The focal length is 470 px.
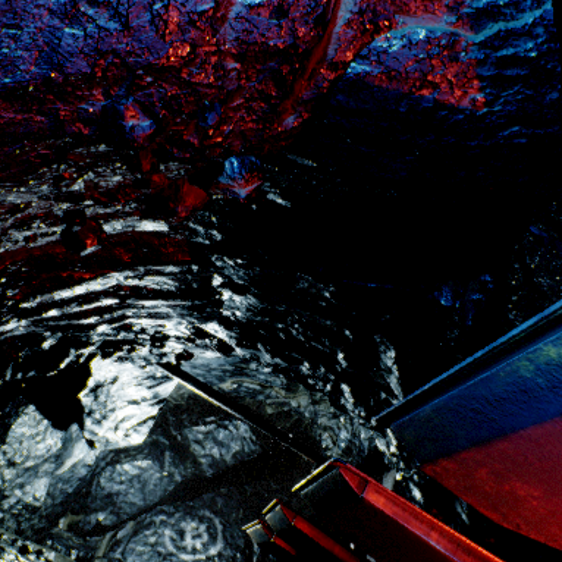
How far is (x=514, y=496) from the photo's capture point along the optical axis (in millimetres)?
2682

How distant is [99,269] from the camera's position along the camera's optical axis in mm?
3600

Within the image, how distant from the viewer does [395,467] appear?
5379 millimetres

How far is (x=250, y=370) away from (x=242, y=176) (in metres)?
9.69

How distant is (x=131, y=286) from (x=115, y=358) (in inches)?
179

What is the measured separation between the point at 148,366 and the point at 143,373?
0.88 ft

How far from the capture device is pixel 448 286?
3.73m

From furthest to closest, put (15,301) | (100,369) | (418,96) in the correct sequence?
1. (100,369)
2. (15,301)
3. (418,96)

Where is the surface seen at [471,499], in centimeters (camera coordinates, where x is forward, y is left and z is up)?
(297, -123, -143)

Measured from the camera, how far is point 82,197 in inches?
87.7

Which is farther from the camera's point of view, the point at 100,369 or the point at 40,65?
the point at 100,369

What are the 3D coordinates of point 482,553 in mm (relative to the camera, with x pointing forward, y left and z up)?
(3960, -1747, -2395)

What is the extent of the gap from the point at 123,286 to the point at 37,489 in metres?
10.9

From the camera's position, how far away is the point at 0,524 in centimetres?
1096

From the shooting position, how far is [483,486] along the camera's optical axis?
9.15 ft

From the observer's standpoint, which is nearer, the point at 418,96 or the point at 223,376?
the point at 418,96

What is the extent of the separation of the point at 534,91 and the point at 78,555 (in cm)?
1448

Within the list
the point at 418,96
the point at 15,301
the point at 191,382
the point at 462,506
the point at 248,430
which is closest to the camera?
the point at 418,96

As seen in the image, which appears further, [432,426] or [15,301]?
[15,301]

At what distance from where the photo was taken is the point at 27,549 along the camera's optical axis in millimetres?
8686

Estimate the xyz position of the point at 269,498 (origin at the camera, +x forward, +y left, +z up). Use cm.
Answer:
(1561, 43, -759)

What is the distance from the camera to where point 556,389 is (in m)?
2.03

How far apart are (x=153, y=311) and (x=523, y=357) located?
3.51 m
